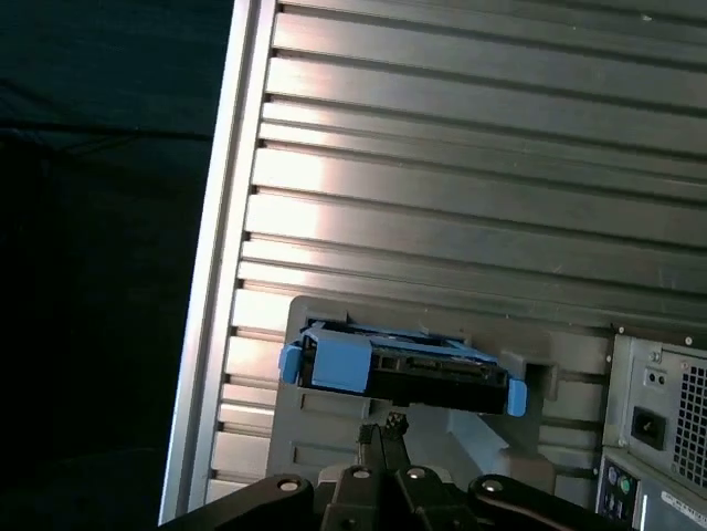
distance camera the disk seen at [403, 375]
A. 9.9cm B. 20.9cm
B
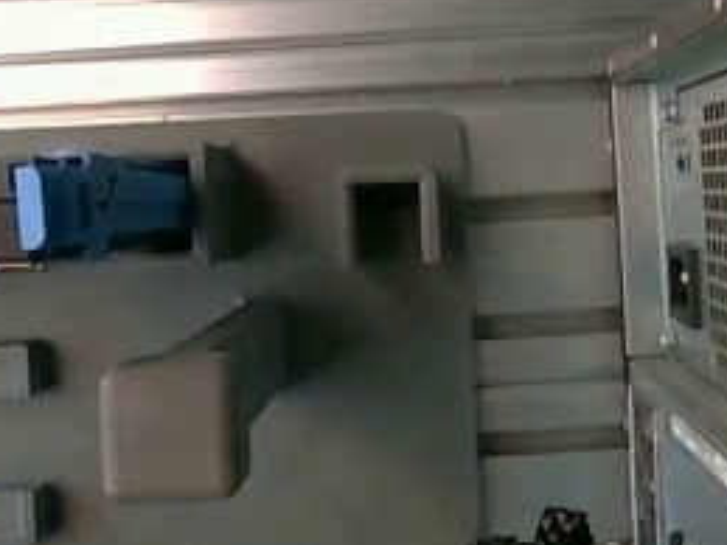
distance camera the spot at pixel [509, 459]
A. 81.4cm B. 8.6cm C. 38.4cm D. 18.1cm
C
